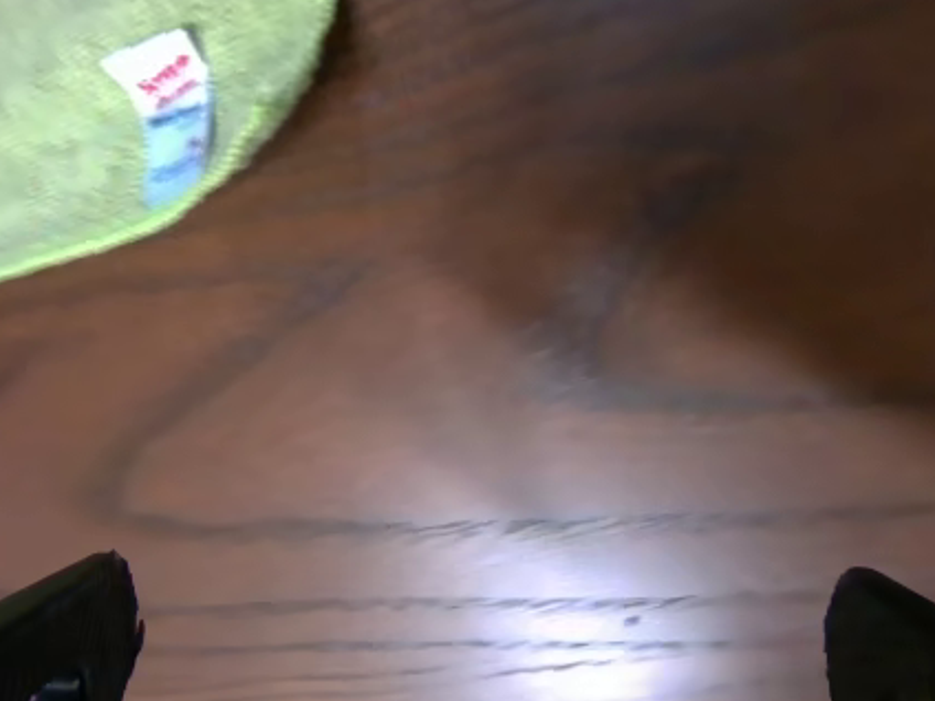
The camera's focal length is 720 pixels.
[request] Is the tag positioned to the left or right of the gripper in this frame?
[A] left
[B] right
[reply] A
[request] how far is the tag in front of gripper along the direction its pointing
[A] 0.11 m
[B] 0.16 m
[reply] A
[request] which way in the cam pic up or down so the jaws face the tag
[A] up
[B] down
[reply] A
